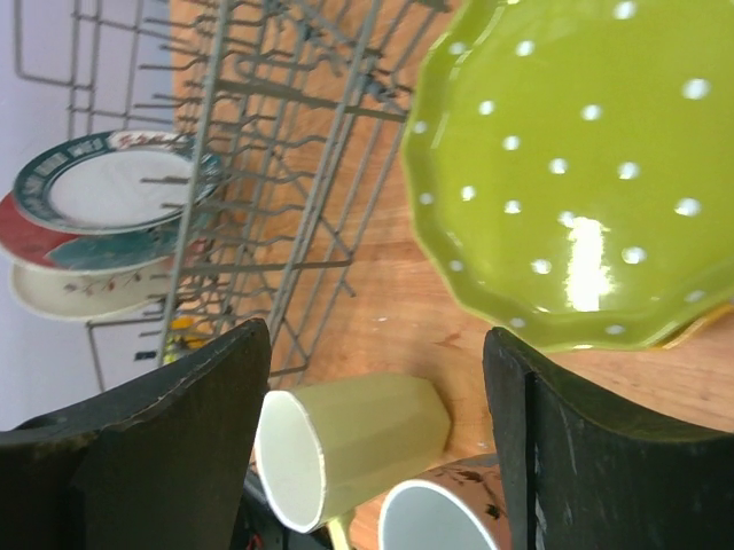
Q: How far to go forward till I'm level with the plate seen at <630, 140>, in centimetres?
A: 10.2
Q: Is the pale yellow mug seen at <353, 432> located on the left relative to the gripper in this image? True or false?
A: True
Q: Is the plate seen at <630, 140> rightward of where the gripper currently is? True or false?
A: True
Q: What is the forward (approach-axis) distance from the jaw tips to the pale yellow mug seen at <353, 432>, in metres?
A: 0.027
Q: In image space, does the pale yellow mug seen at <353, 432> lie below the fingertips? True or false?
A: True
